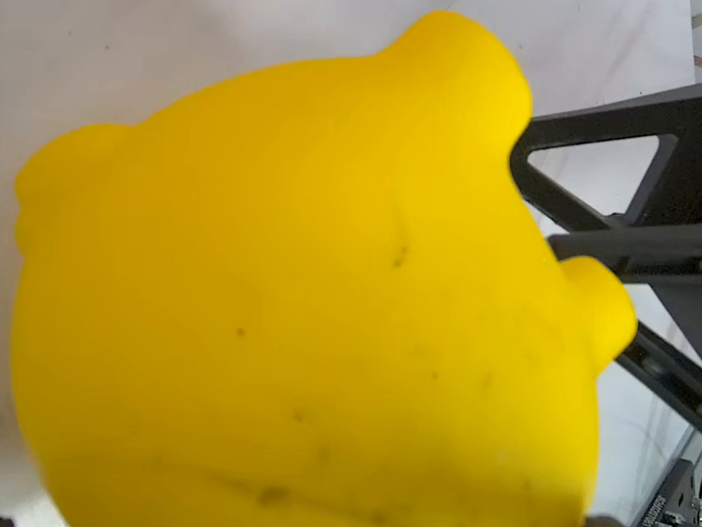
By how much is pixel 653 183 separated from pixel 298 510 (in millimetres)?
164

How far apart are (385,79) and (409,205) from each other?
2.1 centimetres

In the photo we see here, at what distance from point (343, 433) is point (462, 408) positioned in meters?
0.017

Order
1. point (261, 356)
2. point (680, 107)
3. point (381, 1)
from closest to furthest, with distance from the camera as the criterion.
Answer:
point (261, 356)
point (680, 107)
point (381, 1)

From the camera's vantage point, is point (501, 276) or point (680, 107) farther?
point (680, 107)

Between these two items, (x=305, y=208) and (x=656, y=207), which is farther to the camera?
(x=656, y=207)

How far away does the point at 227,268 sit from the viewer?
0.080 meters

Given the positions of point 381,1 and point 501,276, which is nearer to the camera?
point 501,276

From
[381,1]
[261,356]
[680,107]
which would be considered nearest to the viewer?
[261,356]

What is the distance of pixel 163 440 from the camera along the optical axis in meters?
0.077

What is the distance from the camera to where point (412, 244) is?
85 mm

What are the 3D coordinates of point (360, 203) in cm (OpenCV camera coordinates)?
(0.1, -0.8, 8.4)

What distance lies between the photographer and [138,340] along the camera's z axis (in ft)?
0.255

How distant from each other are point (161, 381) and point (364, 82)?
0.173 ft

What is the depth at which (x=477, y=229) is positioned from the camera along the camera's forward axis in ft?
0.297

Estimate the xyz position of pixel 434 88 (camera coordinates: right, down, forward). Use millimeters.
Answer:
(13, -27, 95)

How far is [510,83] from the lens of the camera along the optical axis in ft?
0.340

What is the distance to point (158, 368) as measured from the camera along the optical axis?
3.05 inches

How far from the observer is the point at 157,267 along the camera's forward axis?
0.079 metres

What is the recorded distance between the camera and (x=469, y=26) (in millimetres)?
103

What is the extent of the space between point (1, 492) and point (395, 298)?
0.103m

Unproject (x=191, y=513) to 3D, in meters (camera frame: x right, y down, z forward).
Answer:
(-0.021, 0.031, 0.077)
